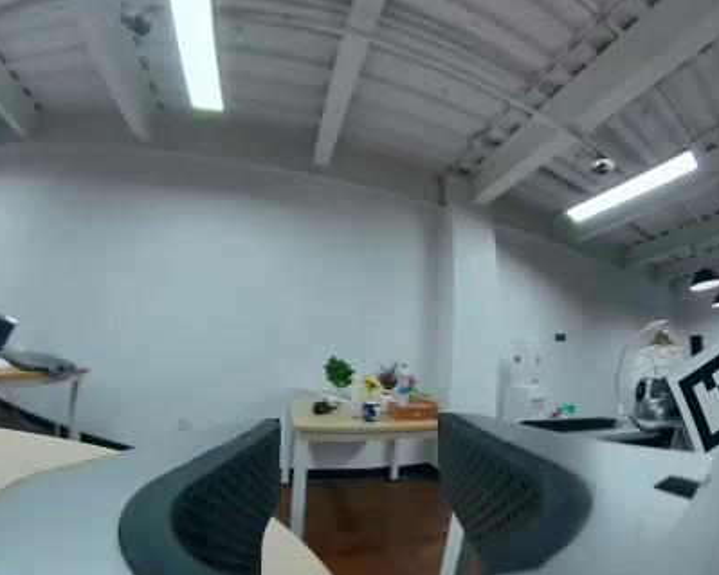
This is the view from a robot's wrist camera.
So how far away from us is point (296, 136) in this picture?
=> ~7.8 feet.
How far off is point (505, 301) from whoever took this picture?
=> ~9.6 feet.
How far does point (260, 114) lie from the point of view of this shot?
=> ~6.9 feet.
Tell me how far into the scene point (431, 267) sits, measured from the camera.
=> ~8.7 feet.
